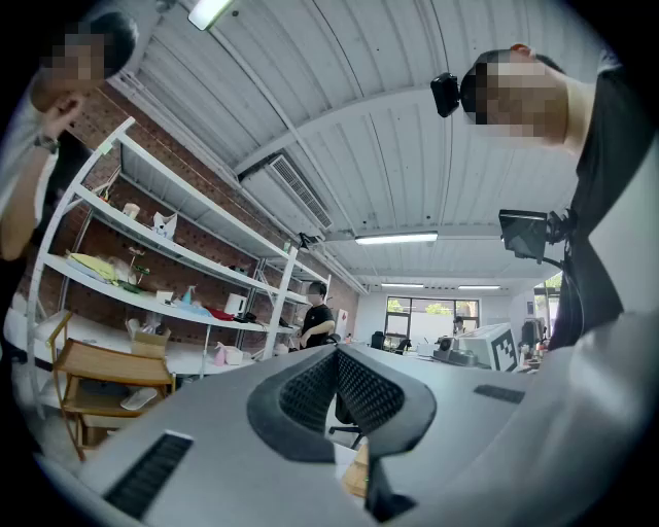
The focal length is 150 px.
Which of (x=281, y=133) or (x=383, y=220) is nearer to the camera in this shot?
(x=281, y=133)

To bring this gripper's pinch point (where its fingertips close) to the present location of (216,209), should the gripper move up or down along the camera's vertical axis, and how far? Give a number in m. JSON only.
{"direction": "up", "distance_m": 0.516}

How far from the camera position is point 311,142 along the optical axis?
4.607 ft

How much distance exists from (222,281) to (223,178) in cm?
128.6

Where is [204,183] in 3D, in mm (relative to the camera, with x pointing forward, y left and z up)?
(1393, 1500, 985)

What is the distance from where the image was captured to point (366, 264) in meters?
4.11

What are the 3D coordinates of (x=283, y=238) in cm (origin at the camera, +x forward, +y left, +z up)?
(258.3, 83.2, 50.0)

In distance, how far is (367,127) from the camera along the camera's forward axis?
115.9cm

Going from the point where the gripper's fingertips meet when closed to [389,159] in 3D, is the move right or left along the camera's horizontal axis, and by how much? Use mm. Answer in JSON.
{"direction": "right", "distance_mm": 615}

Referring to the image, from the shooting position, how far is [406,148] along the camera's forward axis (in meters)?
1.27

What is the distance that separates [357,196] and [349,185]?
0.668 feet

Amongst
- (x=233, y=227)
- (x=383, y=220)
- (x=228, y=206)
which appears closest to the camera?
(x=233, y=227)

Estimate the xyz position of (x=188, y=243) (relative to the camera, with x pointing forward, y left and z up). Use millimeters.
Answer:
(1297, 1517, 254)

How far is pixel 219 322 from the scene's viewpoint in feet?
3.45

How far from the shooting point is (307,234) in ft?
8.36

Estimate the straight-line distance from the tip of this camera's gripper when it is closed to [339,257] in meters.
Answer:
3.92

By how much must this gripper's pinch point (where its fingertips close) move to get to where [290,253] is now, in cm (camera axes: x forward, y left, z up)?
(170.6, 50.0, 21.5)

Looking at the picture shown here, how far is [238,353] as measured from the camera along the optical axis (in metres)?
1.20

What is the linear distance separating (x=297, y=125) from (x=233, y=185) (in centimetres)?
110.3

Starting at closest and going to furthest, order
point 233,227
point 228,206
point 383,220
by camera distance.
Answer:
point 233,227 → point 228,206 → point 383,220

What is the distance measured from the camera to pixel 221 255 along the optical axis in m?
1.64

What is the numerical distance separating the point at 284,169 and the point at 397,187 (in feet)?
4.53

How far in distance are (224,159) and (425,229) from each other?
10.277 ft

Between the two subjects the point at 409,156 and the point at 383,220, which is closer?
the point at 409,156

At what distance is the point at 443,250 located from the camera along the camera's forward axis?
9.012 ft

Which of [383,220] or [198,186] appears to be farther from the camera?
[383,220]

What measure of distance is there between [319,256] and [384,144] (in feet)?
7.51
